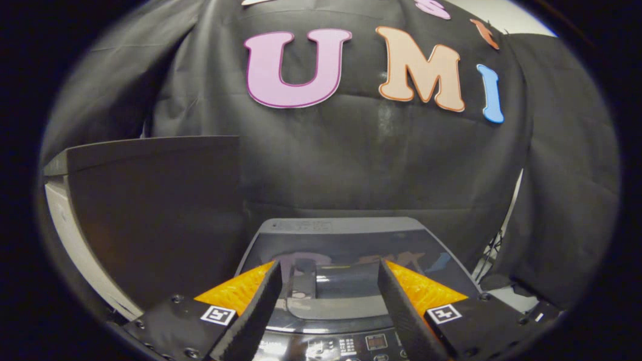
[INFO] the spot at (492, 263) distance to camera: 889 millimetres
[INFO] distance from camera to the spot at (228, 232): 293 millimetres
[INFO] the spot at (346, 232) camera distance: 383 millimetres
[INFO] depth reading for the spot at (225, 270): 253 millimetres
